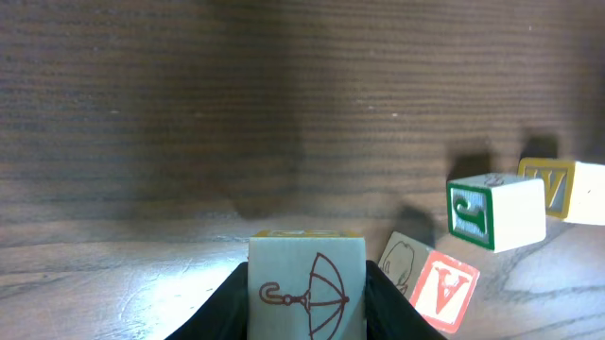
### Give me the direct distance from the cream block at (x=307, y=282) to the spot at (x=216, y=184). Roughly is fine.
7 cm

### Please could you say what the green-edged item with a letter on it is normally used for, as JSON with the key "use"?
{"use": "playing, stacking and learning letters"}

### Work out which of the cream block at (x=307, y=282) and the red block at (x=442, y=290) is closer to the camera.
the cream block

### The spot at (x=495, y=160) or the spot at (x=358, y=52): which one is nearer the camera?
the spot at (x=358, y=52)

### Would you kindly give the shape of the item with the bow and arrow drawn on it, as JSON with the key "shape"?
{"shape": "cube"}

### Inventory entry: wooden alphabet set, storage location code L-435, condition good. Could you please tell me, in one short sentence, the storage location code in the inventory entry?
The storage location code is L-435.

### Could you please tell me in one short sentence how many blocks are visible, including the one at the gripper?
There are four blocks visible.

